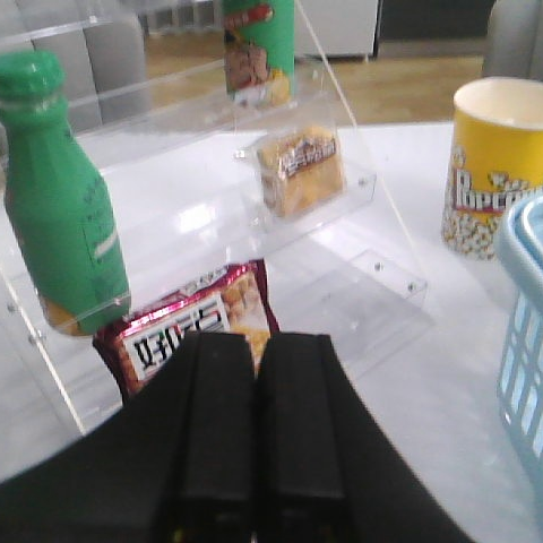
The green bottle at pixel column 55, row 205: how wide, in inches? About 2.5 in across.
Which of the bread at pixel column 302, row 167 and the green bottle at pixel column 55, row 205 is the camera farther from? The more distant is the bread.
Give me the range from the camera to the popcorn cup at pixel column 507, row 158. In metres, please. The camera is 0.538 m from the popcorn cup at pixel column 507, row 158.
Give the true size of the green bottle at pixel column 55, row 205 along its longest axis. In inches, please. 7.5 in.
